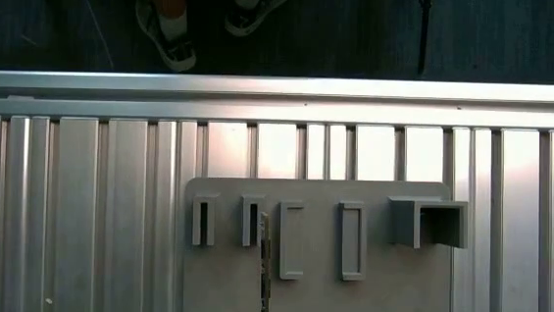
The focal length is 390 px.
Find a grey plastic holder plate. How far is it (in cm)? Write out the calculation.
Pixel: (343, 279)
Endpoints: (185, 273), (449, 279)
Size in the image = √((449 − 185)² + (279 − 273)²) = 264 px
True size ≈ 20.7 cm
Depth = focal length × true size / size in the image = 390 × 20.7 / 264 = 30.6 cm
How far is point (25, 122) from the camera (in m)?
0.31
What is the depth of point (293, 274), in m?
0.29
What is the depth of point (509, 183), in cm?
31.1
